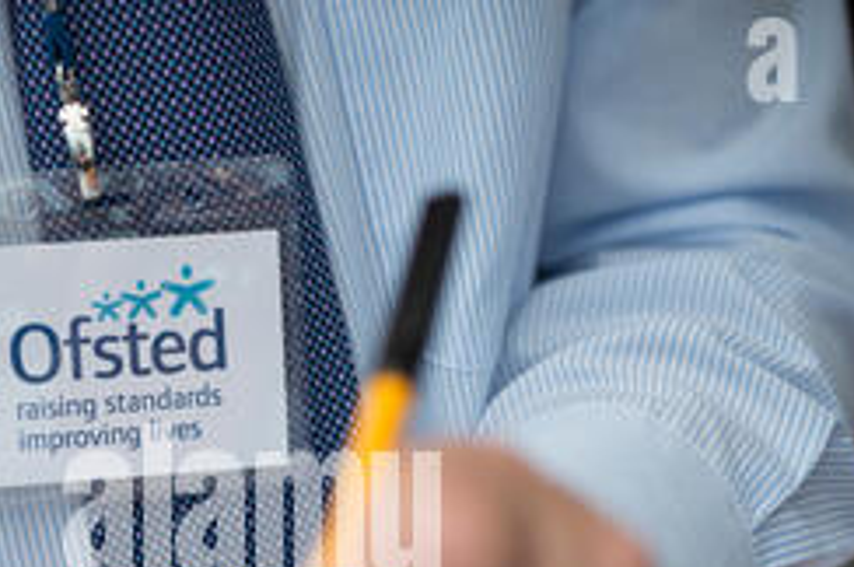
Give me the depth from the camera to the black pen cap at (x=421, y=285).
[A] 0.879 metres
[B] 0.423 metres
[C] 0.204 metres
[B] 0.423 metres
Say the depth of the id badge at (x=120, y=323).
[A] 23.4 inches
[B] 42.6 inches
[A] 23.4 inches
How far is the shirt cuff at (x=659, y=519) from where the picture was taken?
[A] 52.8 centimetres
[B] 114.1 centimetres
[A] 52.8 centimetres
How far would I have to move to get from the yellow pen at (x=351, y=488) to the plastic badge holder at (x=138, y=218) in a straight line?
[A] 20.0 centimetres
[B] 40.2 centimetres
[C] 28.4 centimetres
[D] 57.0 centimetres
[A] 20.0 centimetres
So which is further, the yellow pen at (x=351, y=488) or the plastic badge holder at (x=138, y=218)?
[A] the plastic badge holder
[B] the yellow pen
[A] the plastic badge holder
